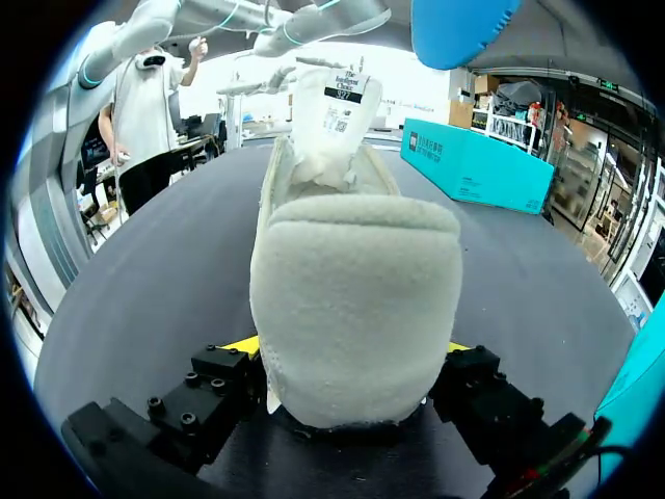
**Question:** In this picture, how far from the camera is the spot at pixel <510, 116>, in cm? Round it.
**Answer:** 212 cm

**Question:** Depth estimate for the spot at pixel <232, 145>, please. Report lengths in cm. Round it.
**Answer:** 172 cm

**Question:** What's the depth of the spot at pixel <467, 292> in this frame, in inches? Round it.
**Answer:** 7 in

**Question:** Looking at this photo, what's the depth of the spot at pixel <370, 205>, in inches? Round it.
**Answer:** 2 in

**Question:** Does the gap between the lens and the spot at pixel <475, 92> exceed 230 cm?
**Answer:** yes

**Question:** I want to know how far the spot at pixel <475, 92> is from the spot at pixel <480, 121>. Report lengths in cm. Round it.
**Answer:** 88 cm

